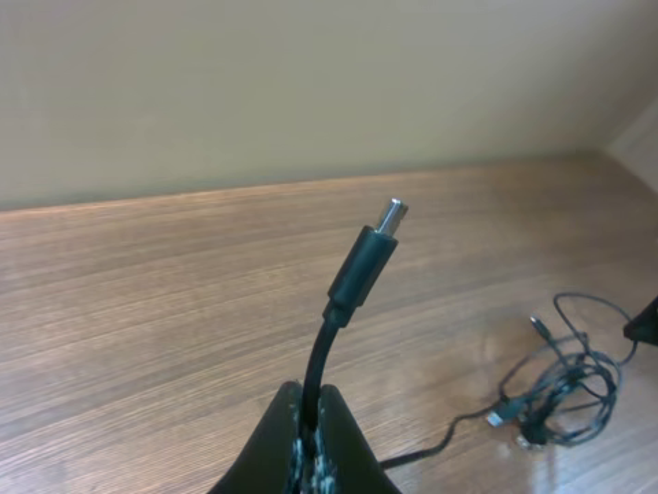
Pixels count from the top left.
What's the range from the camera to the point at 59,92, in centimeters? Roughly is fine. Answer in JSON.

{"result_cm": 41}

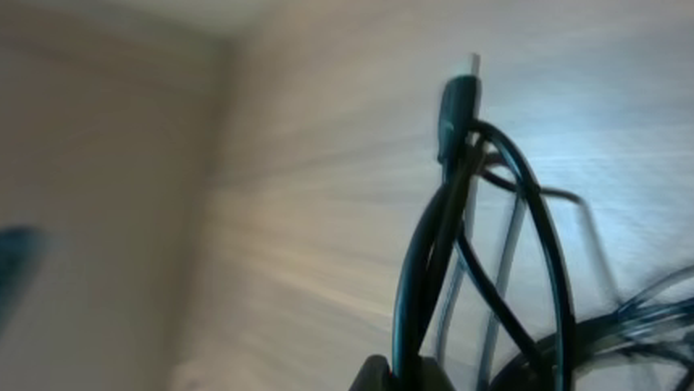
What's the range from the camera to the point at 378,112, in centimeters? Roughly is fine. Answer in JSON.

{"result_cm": 48}

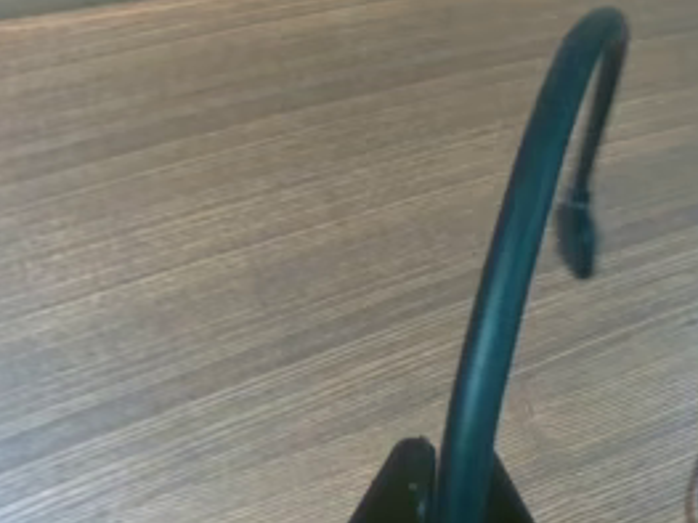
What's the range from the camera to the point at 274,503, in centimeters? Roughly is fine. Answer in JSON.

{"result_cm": 40}

